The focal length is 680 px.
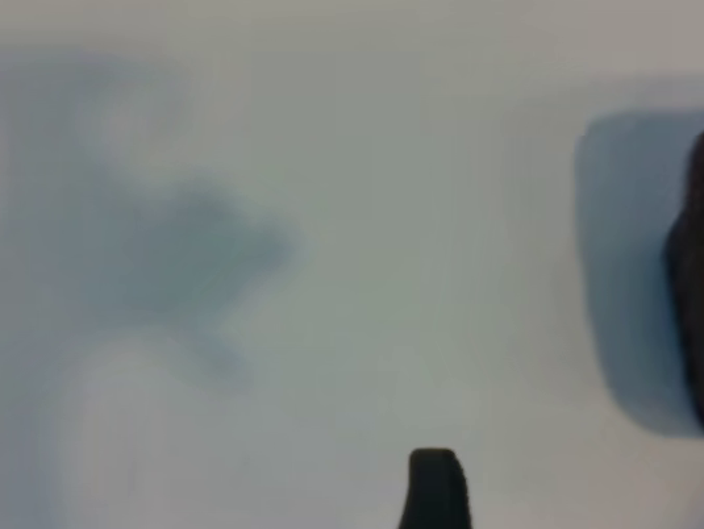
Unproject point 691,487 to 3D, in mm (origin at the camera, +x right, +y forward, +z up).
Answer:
(217, 441, -143)

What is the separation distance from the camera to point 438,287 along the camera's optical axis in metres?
0.449

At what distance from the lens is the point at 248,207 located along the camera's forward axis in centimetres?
44.7

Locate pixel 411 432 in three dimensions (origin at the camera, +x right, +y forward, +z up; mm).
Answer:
(37, 432, -106)

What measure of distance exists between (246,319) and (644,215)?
278 mm

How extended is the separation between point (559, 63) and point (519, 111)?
4.7 centimetres

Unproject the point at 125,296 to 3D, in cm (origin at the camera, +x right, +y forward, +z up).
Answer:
(-14.3, 43.0, -2.0)

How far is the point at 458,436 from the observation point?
0.434m

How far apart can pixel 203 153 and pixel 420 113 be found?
0.150 metres

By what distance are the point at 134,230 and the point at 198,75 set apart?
113mm

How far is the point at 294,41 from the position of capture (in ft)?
1.534

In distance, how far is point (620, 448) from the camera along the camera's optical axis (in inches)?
17.38

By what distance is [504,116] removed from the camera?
473 millimetres

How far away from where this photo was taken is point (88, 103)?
0.448 m

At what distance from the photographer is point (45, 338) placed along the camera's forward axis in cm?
42.2

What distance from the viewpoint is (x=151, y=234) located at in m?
0.438

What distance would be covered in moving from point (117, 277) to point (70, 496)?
0.442 feet

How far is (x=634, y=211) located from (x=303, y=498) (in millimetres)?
292
